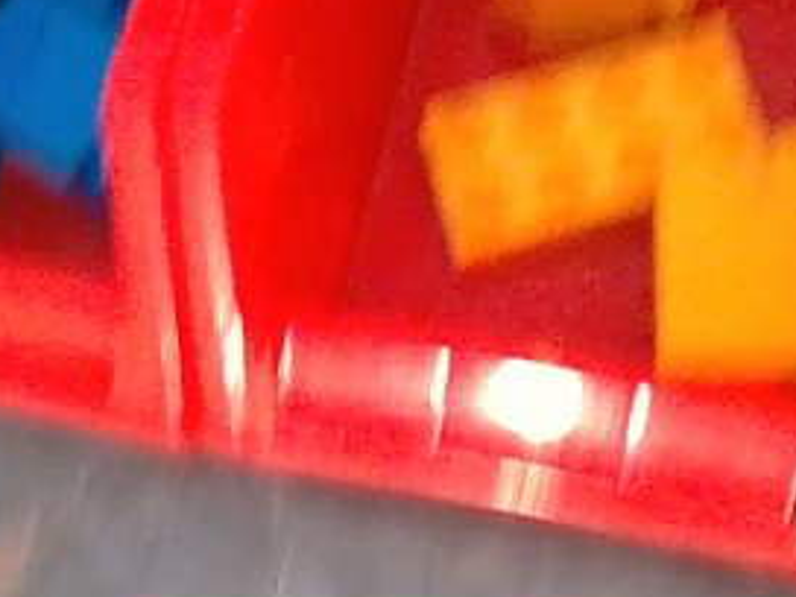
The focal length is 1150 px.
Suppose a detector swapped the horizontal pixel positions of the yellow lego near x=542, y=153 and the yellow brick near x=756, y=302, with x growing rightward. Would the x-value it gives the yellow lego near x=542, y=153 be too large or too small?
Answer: too large
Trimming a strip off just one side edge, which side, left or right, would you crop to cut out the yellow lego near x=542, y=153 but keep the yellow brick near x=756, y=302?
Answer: left
